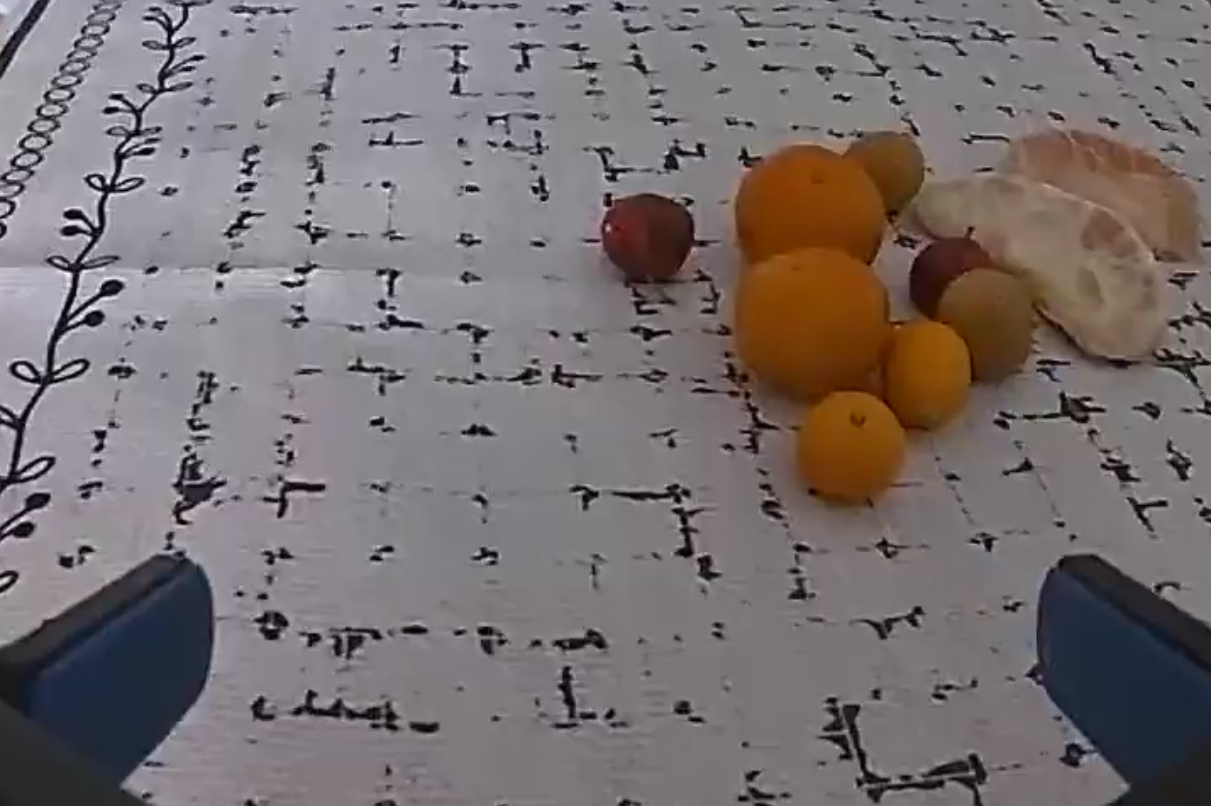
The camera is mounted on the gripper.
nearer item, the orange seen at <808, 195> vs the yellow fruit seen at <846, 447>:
yellow fruit
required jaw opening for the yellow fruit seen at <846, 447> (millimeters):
25
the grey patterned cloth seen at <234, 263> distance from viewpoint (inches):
13
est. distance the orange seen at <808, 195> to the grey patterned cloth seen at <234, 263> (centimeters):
16
